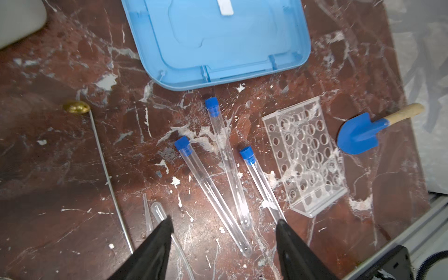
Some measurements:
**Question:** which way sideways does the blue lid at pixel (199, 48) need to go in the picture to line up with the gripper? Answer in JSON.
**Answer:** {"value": "right"}

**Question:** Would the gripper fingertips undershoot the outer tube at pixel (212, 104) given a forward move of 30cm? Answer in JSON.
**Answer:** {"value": false}

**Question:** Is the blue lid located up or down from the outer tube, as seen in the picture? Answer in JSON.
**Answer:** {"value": "up"}

